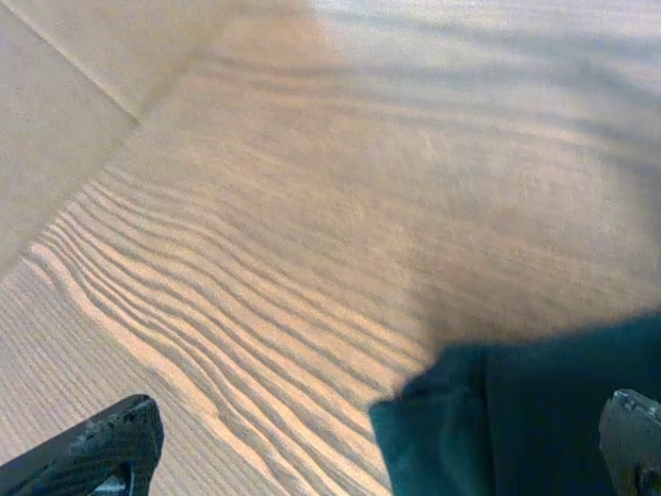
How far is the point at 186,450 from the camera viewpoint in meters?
0.229

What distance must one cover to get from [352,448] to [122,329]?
16.9 centimetres

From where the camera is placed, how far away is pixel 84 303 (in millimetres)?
322

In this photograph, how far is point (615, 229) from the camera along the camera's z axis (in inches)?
7.32

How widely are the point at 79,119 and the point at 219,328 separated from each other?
234mm

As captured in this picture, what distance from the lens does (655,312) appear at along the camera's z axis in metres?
0.163

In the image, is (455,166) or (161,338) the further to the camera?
(161,338)

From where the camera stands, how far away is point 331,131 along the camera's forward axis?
0.986 feet

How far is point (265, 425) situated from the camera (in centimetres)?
21.6

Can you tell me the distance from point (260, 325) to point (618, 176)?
186 mm

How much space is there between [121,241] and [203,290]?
0.324 ft

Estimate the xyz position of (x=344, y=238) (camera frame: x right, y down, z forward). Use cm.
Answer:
(0.8, -0.5, 25.1)

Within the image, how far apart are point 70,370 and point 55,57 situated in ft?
0.741

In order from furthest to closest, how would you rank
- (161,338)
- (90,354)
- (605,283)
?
1. (90,354)
2. (161,338)
3. (605,283)

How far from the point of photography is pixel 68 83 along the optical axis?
1.229 ft

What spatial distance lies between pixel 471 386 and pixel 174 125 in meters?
0.315

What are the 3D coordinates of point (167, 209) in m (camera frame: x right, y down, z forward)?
(-0.110, -0.026, 0.336)

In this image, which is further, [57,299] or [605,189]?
[57,299]

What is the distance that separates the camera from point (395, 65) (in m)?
0.306

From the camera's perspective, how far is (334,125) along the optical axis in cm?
30.2

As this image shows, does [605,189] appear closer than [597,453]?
No

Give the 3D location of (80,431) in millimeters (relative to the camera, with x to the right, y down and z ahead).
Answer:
(-38, 28, 77)

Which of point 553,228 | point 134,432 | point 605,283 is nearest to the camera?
point 134,432
